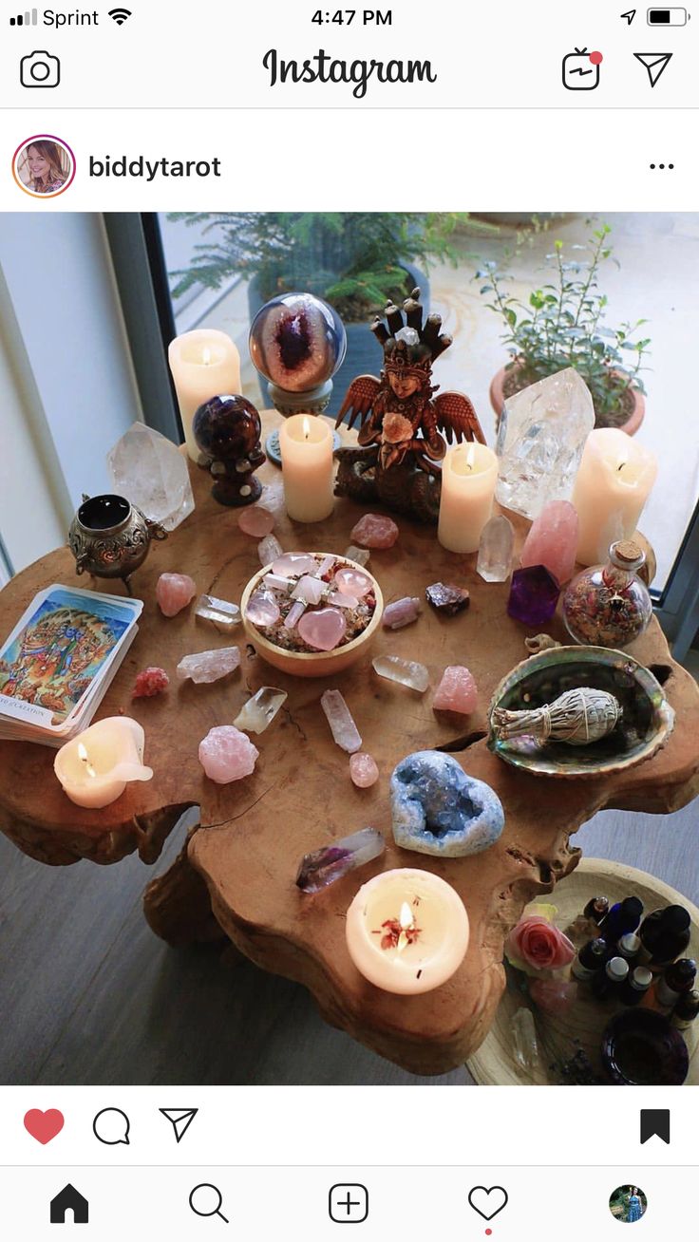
Query: Compute the real length of the winged goddess statue.
[a] 20.1 centimeters
[b] 11.5 centimeters
Result: [a]
Query: Distance, the white pillar candle near [202, 374] to the winged goddess statue near [403, 416]?
[a] 14.3 centimeters
[b] 21.2 centimeters
[c] 46.4 centimeters
[d] 31.3 centimeters
Result: [b]
Query: The length of the large quartz crystal near [542, 442] is what?
[a] 6.7 centimeters
[b] 14.3 centimeters
[c] 65.0 centimeters
[d] 30.5 centimeters
Result: [b]
